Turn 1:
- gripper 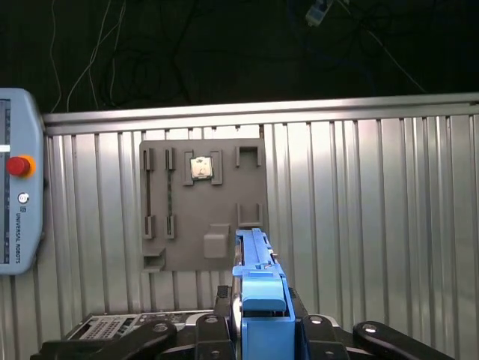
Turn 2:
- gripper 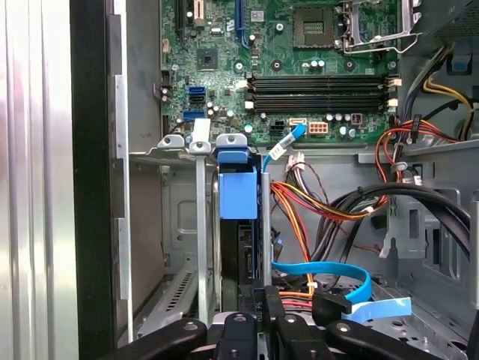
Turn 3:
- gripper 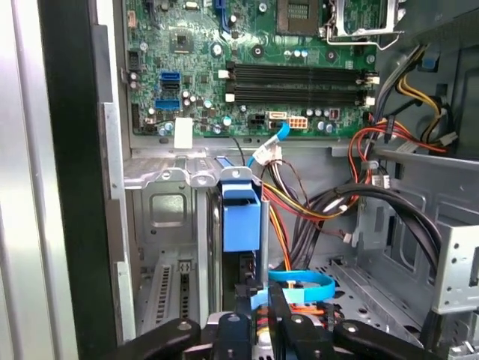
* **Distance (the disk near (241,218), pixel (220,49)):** 18.3 centimetres.
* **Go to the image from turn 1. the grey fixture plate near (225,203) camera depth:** 49.4 centimetres.
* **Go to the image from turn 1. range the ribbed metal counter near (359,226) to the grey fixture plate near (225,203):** 23.2 centimetres.
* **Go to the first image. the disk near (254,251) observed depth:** 18.1 centimetres.
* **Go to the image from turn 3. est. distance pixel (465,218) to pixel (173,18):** 28.8 centimetres.
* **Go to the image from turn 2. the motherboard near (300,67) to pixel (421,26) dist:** 11.6 centimetres.
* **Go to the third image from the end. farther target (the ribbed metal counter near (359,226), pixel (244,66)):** Pixel (244,66).
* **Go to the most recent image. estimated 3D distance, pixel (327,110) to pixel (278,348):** 24.4 centimetres.
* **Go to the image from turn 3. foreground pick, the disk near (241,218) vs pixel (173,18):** The disk near (241,218).
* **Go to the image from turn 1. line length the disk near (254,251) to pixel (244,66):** 128.3 centimetres.
